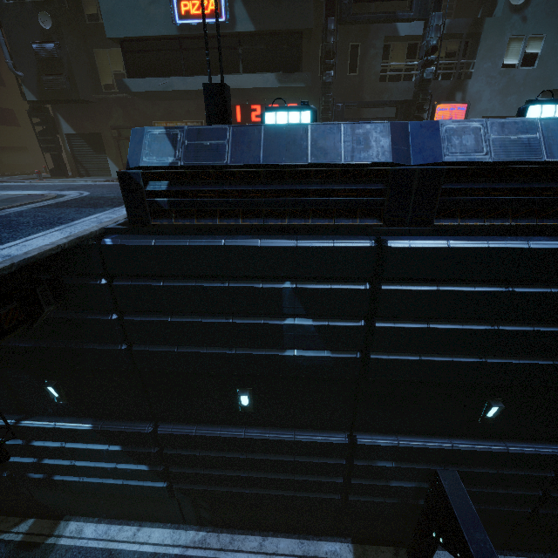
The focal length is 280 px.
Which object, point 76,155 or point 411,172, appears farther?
point 76,155

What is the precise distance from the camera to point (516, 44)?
45.2ft

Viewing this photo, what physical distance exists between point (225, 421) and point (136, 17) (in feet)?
54.0

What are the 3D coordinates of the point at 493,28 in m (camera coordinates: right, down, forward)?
(10.38, -12.15, 13.52)

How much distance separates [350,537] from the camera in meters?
10.8

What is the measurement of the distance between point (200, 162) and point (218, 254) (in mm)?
1878

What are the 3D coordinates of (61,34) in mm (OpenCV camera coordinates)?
(-10581, -11895, 13570)

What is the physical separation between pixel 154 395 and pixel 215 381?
199 centimetres

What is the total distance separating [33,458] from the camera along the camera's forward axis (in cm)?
970

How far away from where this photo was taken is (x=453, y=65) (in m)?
15.0

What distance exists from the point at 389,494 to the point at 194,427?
21.8ft

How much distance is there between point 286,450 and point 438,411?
4.49m

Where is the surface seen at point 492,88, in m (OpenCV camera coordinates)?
(11.09, -9.91, 14.52)

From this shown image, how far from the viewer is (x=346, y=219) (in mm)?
5855

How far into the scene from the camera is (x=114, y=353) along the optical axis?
7270mm

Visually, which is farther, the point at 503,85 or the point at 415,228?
the point at 503,85

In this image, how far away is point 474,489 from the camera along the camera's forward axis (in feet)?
28.4

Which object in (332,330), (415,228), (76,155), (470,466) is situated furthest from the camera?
(76,155)

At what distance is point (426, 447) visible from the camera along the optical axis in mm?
7973

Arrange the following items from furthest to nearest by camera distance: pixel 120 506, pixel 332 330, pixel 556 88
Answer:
pixel 556 88 → pixel 120 506 → pixel 332 330

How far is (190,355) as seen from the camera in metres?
7.12

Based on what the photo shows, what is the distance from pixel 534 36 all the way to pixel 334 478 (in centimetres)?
2164

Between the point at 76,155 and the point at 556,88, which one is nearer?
the point at 556,88
